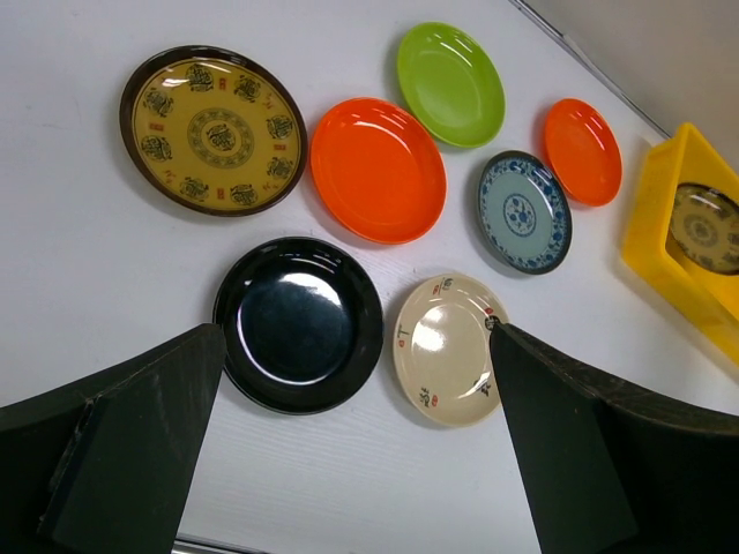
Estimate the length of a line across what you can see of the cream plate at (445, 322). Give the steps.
Actual size ~ 14.9 cm
Edges: (441, 422), (456, 274)
Size in pixels = sqrt((456 - 441)**2 + (422 - 274)**2) = 149 px
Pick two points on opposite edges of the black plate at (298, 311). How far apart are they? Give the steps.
Actual size ~ 14.9 cm
Edges: (280, 239), (320, 411)
Size in pixels = sqrt((320 - 280)**2 + (411 - 239)**2) = 177 px
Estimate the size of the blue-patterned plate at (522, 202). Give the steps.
Actual size ~ 15.0 cm
Edges: (504, 152), (544, 272)
Size in pixels = sqrt((544 - 504)**2 + (272 - 152)**2) = 126 px
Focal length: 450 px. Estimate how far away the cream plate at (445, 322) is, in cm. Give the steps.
Distance from the camera = focal length * actual size / size in pixels = 450 * 14.9 / 149 = 45.0 cm
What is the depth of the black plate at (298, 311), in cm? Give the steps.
Distance from the camera = focal length * actual size / size in pixels = 450 * 14.9 / 177 = 37.9 cm
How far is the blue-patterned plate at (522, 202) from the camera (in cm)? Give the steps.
Distance from the camera = focal length * actual size / size in pixels = 450 * 15.0 / 126 = 53.6 cm
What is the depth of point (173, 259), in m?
0.355
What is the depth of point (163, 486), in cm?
10.8
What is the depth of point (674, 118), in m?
0.730
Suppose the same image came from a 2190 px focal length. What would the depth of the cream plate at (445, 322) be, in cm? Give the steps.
Distance from the camera = focal length * actual size / size in pixels = 2190 * 14.9 / 149 = 219.0 cm
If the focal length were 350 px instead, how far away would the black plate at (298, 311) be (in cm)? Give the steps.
Distance from the camera = focal length * actual size / size in pixels = 350 * 14.9 / 177 = 29.5 cm
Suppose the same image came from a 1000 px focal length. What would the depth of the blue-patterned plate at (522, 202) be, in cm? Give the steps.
Distance from the camera = focal length * actual size / size in pixels = 1000 * 15.0 / 126 = 119.0 cm
